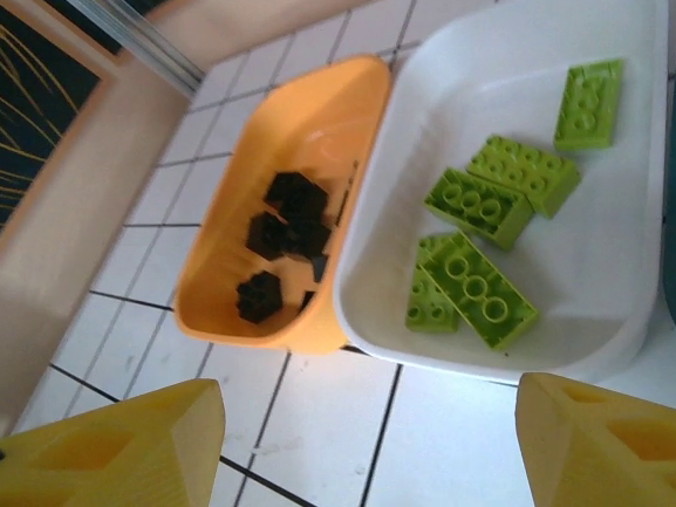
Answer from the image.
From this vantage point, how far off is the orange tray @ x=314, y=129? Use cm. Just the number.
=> 45.7
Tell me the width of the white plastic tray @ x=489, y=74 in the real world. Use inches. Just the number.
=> 6.4
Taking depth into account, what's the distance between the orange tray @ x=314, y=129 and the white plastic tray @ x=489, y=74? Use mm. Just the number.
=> 179
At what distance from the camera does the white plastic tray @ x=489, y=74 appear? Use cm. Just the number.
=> 34.8
